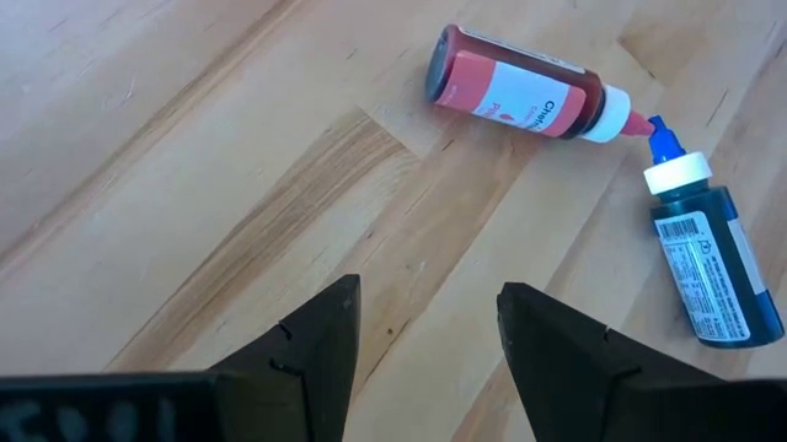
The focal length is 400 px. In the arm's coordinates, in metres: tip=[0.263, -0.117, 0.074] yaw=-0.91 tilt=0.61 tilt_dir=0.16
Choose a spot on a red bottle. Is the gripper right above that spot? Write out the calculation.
Red bottle: at (523, 98)
Where the gripper would land: (369, 295)
Offset right in the picture ≈ 0.060 m
Offset up in the picture ≈ 0.086 m
Picture right, in the arm's axes = (cos(yaw), sin(yaw)) = (cos(-0.91), sin(-0.91)) = (0.614, -0.790)
Picture up, in the arm's axes = (-sin(yaw), cos(yaw)) = (0.790, 0.614)
Move = offset right · picture right + offset up · picture up = 0.060 · (0.614, -0.790) + 0.086 · (0.790, 0.614) = (0.105, 0.005) m
Target = tip + move = (0.263, -0.117) + (0.105, 0.005) = (0.368, -0.112) m
Length of the move = √(0.105² + 0.005²) = 0.105 m
Lined up (within 0.02 m)? 0.105 ≥ 0.02, so no
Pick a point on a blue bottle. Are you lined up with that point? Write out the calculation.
Blue bottle: at (701, 251)
Where the gripper would land: (369, 295)
Offset right in the picture ≈ 0.156 m
Offset up in the picture ≈ 0.020 m
Picture right, in the arm's axes = (cos(yaw), sin(yaw)) = (cos(-0.91), sin(-0.91)) = (0.614, -0.790)
Picture up, in the arm's axes = (-sin(yaw), cos(yaw)) = (0.790, 0.614)
Move = offset right · picture right + offset up · picture up = 0.156 · (0.614, -0.790) + 0.020 · (0.790, 0.614) = (0.112, -0.111) m
Target = tip + move = (0.263, -0.117) + (0.112, -0.111) = (0.375, -0.228) m
Length of the move = √(0.112² + (-0.111)²) = 0.158 m
Lined up (within 0.02 m)? 0.158 ≥ 0.02, so no
